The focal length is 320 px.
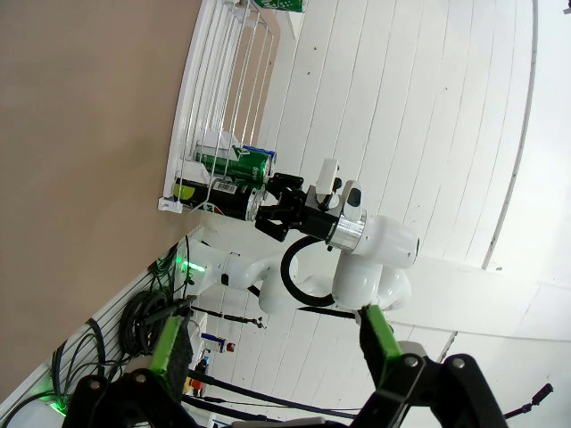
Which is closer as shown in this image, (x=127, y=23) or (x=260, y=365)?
(x=127, y=23)

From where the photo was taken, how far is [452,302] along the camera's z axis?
2.196m

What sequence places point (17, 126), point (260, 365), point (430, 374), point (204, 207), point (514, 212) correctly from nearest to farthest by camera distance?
point (430, 374) < point (17, 126) < point (204, 207) < point (514, 212) < point (260, 365)

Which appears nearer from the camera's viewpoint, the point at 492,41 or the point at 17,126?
the point at 17,126

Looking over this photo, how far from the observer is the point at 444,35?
70.35 inches

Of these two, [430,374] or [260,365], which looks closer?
[430,374]

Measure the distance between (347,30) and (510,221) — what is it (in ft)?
5.985

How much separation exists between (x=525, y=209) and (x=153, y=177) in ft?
8.456

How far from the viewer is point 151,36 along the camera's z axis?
1.048 feet

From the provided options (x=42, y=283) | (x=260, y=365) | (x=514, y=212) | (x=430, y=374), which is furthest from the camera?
(x=260, y=365)

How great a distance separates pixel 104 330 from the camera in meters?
0.629

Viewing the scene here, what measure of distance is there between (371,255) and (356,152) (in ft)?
5.245

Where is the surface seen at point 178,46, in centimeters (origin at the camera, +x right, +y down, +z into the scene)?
(-14.8, -23.9, 39.4)

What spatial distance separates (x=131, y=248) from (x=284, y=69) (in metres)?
1.870

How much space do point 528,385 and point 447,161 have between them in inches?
104.64

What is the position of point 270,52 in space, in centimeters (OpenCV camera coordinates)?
(-4.4, -53.5, 95.4)

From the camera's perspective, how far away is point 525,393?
2416 mm

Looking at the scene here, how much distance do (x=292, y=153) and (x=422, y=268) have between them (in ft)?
4.016

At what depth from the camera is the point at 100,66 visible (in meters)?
0.256

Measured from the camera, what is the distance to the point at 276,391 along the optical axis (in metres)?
2.593

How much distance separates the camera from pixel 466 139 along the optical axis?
6.431 ft

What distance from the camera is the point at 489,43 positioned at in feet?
5.743

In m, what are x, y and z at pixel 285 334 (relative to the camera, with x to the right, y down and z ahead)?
(0.006, 0.918, 2.425)
